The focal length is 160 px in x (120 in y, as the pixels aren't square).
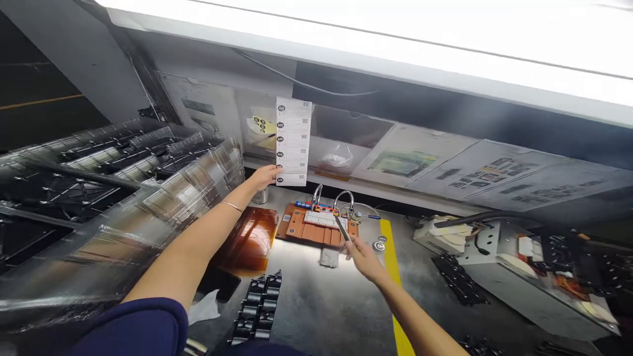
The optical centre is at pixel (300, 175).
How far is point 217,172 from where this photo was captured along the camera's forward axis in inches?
16.09

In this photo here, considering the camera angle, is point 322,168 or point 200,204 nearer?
point 200,204

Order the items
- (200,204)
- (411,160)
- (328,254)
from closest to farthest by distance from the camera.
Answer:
1. (200,204)
2. (411,160)
3. (328,254)

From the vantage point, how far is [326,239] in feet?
1.88

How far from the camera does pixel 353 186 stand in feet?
2.23

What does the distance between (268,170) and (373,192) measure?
50.1 centimetres

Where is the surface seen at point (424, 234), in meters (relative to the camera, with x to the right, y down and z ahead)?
(0.536, 0.338, 0.670)

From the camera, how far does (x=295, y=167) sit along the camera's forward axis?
0.46 metres

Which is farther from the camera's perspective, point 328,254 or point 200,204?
point 328,254

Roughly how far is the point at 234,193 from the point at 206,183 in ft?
0.24

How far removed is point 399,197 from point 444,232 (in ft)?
0.80

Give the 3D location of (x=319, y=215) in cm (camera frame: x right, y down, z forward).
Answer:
(7.8, 20.9, 61.5)

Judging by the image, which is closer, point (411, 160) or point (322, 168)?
point (411, 160)

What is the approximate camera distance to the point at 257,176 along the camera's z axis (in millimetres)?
419

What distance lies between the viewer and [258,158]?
656 millimetres

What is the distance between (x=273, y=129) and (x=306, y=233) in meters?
0.49

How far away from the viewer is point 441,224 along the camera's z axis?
2.206ft

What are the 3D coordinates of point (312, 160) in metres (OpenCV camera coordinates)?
(0.048, -0.076, 0.584)

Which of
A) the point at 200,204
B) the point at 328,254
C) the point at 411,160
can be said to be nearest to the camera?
the point at 200,204

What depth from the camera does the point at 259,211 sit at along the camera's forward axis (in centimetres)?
71.0

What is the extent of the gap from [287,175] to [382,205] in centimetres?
62.5

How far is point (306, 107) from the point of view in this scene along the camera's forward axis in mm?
392

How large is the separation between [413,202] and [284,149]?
0.67 metres
